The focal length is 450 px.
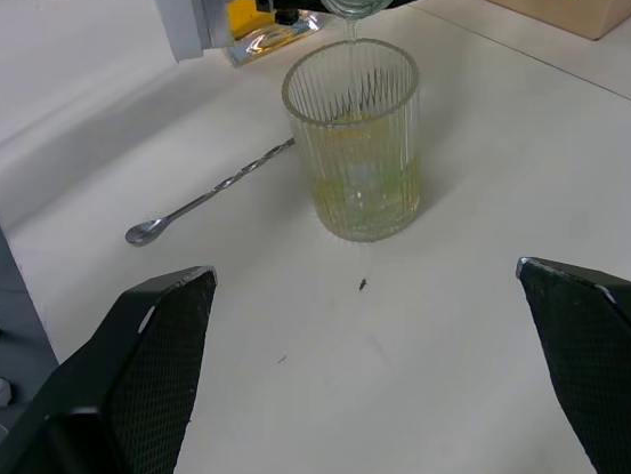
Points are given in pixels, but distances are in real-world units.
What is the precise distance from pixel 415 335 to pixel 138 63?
14.72 inches

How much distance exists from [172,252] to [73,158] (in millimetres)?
149

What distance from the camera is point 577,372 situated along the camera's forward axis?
0.080 m

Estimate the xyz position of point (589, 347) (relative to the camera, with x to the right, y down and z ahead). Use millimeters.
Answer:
(48, 19, 76)

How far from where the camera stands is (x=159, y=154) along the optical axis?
0.355 meters

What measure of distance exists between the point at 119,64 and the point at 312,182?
0.300m

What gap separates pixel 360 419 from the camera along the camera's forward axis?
0.710ft

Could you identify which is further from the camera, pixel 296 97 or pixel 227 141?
pixel 227 141

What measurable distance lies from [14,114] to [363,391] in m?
0.409

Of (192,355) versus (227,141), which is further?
(227,141)

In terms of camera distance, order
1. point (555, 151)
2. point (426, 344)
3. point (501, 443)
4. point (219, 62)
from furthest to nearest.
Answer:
point (219, 62) → point (555, 151) → point (426, 344) → point (501, 443)

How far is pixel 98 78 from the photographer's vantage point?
0.435 metres

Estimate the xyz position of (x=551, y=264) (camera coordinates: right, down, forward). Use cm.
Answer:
(5.1, 0.6, 9.5)

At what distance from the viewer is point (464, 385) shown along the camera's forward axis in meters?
0.216

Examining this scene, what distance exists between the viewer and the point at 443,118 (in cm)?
32.3

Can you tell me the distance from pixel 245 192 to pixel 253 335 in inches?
4.26

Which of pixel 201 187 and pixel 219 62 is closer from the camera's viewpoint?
pixel 201 187

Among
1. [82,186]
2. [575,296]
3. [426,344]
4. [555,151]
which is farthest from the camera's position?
[82,186]

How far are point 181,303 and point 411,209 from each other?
0.693ft

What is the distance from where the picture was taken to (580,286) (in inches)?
3.11

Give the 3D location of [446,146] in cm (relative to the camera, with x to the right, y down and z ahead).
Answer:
(9.0, -6.2, 30.6)

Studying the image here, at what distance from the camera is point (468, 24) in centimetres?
38.1

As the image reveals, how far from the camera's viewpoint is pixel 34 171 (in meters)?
0.369
